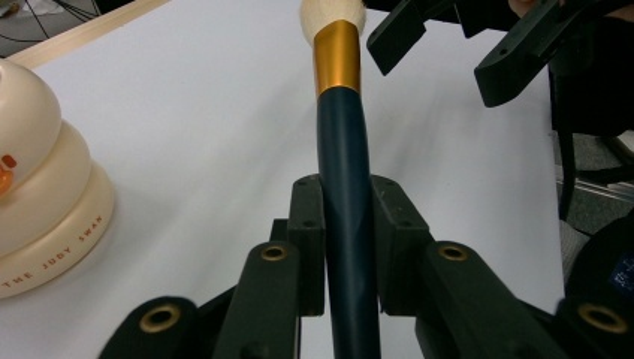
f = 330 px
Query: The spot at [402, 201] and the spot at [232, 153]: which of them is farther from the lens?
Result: I think the spot at [232, 153].
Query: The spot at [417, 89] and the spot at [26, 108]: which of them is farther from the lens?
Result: I think the spot at [417, 89].
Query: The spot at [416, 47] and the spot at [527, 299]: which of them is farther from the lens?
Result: I think the spot at [416, 47].
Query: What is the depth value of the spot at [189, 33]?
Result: 0.400 m, roughly.
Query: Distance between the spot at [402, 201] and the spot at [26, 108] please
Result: Approximately 0.170 m.
